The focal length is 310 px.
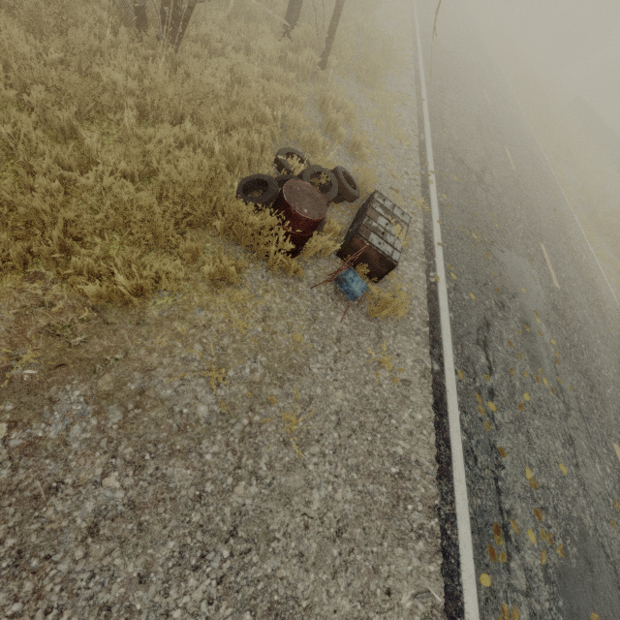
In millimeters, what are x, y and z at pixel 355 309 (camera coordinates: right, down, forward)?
(627, -7, 4316)

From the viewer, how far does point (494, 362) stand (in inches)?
192

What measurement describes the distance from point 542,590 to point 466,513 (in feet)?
3.65

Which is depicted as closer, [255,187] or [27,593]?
[27,593]

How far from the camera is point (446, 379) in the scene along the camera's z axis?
169 inches

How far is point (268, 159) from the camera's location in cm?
484

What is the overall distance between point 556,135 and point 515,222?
14.1m

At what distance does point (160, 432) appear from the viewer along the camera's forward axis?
263 cm

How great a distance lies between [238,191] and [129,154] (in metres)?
1.25

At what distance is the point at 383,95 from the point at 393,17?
8.54 meters

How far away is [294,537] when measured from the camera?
8.90 ft

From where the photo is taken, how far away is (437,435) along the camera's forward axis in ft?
12.7

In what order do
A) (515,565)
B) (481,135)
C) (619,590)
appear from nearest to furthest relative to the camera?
(515,565), (619,590), (481,135)

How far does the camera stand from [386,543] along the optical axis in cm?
305

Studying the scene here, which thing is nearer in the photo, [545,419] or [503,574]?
[503,574]

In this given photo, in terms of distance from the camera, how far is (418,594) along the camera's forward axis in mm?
2941

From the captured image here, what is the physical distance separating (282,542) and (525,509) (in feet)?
10.2

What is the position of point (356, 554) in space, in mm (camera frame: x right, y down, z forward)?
(437, 2275, 2883)

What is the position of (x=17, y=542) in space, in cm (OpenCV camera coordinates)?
(-194, 155, 206)

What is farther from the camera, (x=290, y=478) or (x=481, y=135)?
(x=481, y=135)

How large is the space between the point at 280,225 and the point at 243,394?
1917mm

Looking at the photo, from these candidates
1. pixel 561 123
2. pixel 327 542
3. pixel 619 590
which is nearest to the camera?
pixel 327 542
